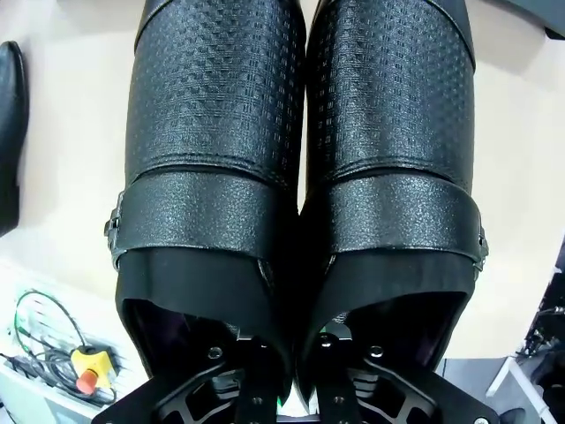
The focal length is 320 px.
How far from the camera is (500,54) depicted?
0.254m

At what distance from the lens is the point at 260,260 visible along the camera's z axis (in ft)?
0.306

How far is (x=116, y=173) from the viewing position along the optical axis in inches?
12.62

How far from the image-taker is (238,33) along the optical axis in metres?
0.094

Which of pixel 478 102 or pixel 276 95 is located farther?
pixel 478 102

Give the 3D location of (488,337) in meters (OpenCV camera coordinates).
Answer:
(0.262, 0.152, 0.329)

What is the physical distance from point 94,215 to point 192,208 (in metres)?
0.315

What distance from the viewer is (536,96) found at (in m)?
0.259

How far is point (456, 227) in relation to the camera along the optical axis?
0.283ft

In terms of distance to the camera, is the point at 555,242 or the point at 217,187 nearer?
the point at 217,187

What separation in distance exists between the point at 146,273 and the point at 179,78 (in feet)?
0.206

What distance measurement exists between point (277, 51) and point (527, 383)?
1767 millimetres

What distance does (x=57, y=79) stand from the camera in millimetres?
300

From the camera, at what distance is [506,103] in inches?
10.50

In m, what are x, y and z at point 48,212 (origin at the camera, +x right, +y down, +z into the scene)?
(-0.307, -0.008, 0.341)

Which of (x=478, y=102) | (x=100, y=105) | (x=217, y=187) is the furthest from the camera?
(x=100, y=105)

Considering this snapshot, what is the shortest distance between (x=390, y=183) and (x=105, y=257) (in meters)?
0.359

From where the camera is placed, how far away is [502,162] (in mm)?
282

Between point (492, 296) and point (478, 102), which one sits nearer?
point (478, 102)

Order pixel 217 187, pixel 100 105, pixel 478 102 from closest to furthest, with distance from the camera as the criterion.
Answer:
pixel 217 187
pixel 478 102
pixel 100 105

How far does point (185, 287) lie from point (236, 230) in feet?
0.072

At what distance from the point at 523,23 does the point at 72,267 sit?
633mm

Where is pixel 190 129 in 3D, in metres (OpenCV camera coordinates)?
(-0.029, -0.028, 0.094)
